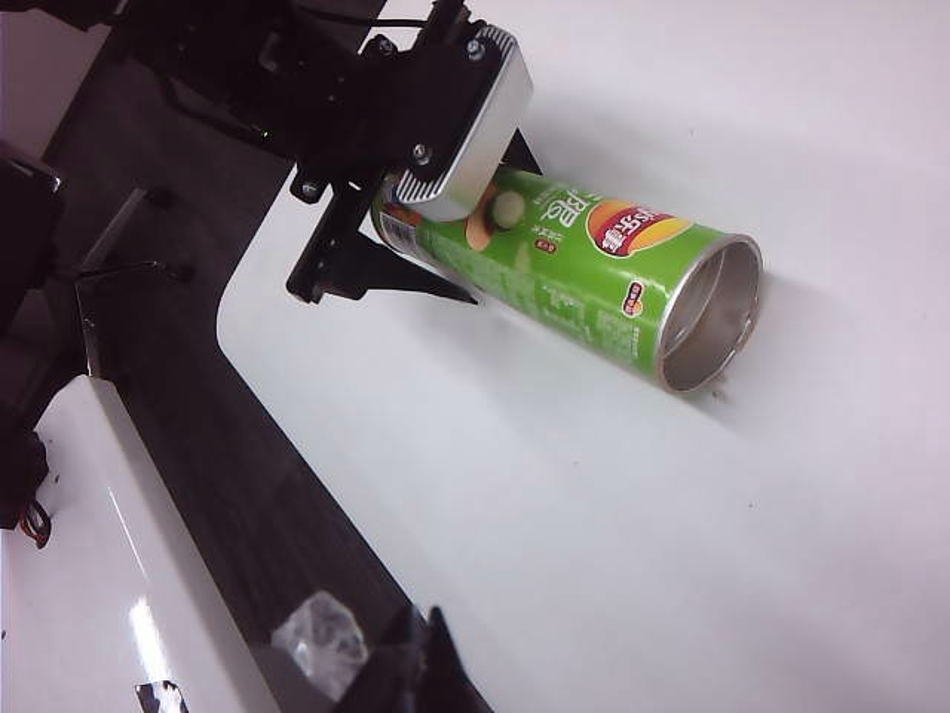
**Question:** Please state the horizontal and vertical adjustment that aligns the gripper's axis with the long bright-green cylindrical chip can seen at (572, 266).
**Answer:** 4.1cm right and 3.2cm down

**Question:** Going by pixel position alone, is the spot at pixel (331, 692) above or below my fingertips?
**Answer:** below

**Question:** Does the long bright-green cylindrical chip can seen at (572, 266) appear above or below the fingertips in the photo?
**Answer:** above

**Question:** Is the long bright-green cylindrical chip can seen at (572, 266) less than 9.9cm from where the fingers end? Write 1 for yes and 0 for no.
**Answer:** 0

